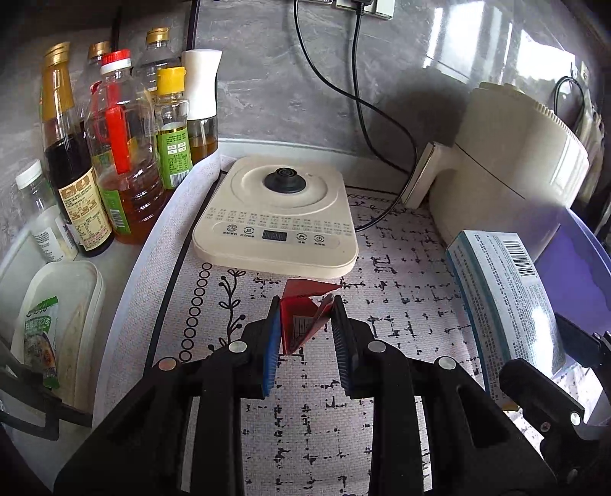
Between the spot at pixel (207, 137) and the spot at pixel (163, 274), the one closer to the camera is the spot at pixel (163, 274).
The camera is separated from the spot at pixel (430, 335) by 0.200 metres.
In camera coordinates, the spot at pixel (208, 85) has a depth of 0.240 metres.
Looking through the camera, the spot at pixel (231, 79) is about 0.285 metres away.
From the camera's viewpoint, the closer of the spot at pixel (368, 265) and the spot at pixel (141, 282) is the spot at pixel (141, 282).
